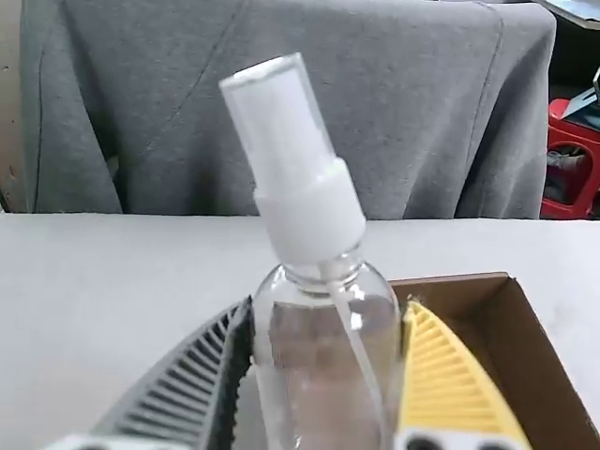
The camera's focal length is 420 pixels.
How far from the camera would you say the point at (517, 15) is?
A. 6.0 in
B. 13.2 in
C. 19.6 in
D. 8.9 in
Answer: B
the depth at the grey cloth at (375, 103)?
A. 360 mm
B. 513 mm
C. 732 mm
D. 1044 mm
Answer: A
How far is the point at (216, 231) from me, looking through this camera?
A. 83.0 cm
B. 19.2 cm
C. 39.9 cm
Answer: C
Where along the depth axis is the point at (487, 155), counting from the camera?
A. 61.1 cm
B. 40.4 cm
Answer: B
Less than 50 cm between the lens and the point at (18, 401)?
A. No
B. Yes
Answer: B
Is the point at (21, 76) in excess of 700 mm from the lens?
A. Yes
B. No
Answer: B
